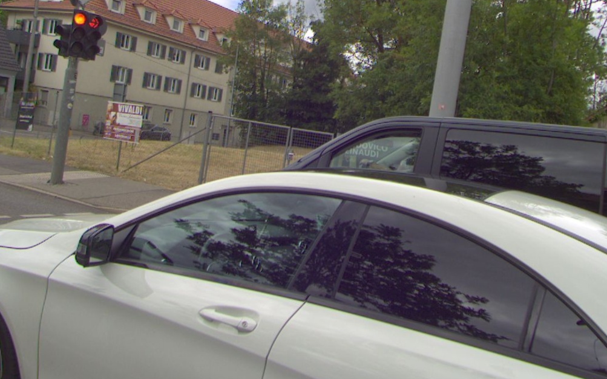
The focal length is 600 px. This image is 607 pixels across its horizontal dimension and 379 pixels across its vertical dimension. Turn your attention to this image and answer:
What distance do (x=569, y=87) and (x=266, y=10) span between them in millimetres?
32548

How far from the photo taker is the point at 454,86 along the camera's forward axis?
30.9 ft

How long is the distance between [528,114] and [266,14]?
33.9 m

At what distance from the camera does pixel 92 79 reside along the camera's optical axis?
1943 inches

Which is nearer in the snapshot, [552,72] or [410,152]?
[410,152]

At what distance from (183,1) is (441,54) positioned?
5574 centimetres

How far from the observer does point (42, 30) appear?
4947 centimetres

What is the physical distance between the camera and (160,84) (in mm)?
56256

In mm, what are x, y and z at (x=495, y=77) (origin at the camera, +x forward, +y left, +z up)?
(10735, -3474, 1974)

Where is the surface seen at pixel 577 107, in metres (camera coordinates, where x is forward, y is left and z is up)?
(13.41, -6.17, 1.78)

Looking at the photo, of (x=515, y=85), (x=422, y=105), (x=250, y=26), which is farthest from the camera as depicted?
(x=250, y=26)

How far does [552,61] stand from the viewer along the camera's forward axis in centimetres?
1106

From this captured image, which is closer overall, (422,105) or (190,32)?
(422,105)

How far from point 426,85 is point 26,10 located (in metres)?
48.1

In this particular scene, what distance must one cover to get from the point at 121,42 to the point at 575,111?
45.7m

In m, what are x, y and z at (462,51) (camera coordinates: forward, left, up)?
(9.40, -2.53, 2.12)

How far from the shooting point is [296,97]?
4443 centimetres

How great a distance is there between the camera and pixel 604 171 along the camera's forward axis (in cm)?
388

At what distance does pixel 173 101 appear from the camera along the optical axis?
58.3 metres

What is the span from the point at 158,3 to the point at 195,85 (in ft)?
28.0

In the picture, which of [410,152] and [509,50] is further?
[509,50]

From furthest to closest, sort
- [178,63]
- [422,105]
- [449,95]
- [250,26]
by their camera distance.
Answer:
1. [178,63]
2. [250,26]
3. [422,105]
4. [449,95]

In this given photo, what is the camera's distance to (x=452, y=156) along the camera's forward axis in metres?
4.49
